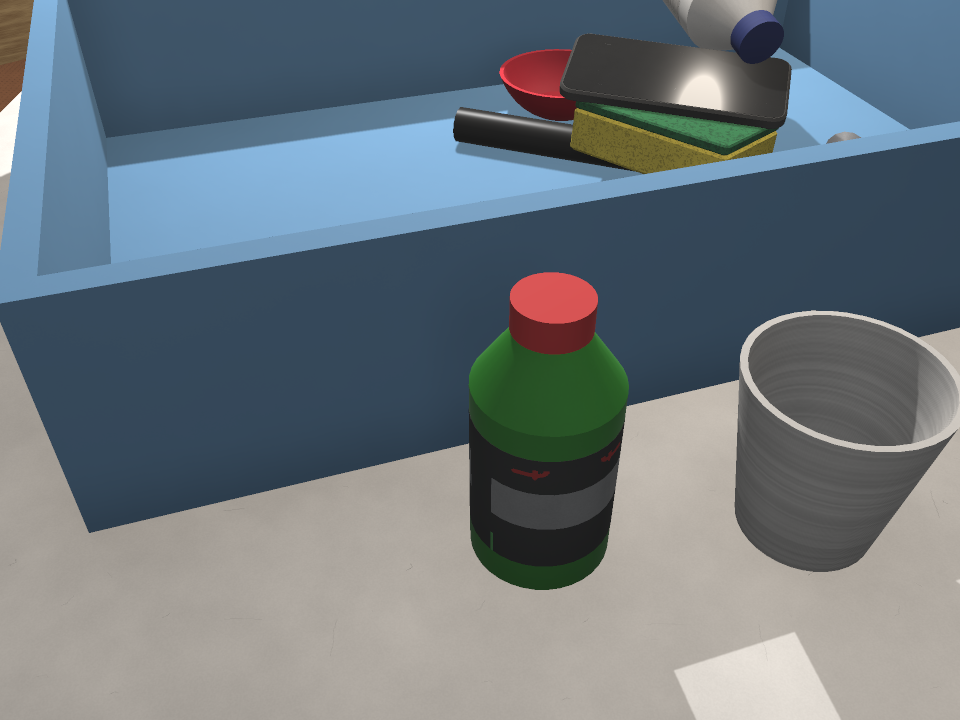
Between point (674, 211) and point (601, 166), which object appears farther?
point (601, 166)

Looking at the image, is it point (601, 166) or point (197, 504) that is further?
point (601, 166)

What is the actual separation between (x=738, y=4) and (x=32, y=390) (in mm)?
467

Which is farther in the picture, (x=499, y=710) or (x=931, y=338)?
(x=931, y=338)

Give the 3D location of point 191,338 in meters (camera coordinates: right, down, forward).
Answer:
(-0.109, -0.008, 0.344)

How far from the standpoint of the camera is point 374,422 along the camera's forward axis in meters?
0.40

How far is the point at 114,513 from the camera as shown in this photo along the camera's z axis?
0.38 m

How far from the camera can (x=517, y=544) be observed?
34.9 cm

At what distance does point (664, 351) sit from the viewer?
433mm

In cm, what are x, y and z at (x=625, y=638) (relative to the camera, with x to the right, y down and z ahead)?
(5.6, 10.6, 34.7)

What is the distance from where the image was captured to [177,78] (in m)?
0.66

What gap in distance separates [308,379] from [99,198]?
0.863ft

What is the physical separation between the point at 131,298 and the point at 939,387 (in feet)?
0.99

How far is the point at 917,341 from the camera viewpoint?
356 mm

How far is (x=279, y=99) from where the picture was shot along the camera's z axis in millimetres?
695

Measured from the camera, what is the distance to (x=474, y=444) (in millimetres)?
337

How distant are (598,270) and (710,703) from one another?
176mm
